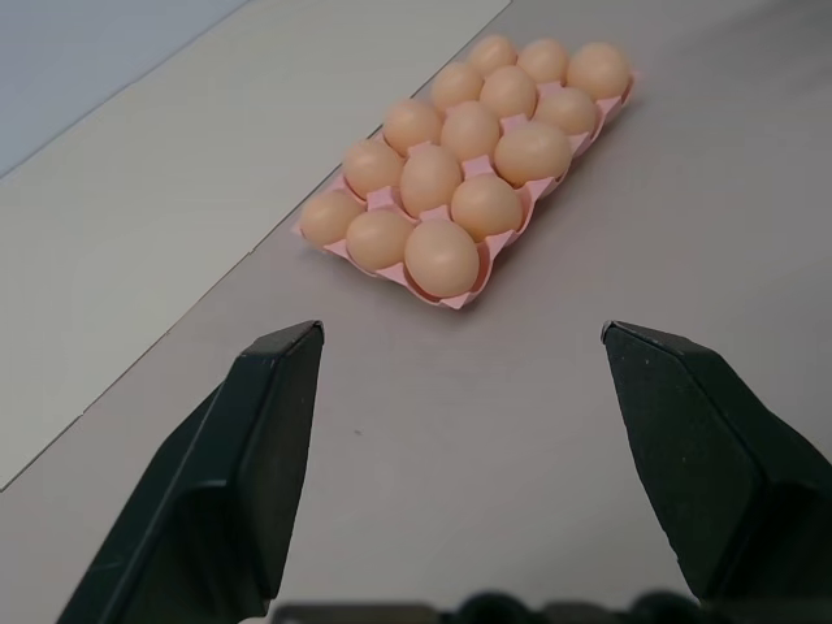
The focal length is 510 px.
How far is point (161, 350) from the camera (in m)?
0.335
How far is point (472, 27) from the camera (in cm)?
47.9
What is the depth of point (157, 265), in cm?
38.5
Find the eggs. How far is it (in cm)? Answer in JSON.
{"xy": [443, 258], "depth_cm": 27.8}
